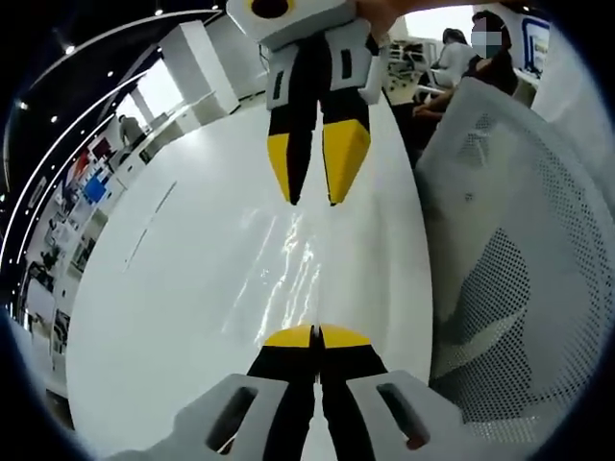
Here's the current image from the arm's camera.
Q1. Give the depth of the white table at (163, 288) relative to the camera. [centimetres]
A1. ~25.7 cm

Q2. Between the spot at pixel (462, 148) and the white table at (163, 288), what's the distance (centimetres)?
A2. ~46.8 cm

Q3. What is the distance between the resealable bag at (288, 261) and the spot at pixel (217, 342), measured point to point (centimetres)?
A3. ~13.0 cm

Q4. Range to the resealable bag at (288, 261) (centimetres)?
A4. ~23.1 cm

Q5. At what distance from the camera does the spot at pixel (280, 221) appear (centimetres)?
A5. ~27.1 cm

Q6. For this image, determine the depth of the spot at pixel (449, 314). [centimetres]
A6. ~15.6 cm

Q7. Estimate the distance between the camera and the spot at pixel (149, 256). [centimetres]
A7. ~31.6 cm

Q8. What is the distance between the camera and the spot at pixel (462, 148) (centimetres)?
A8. ~17.7 cm

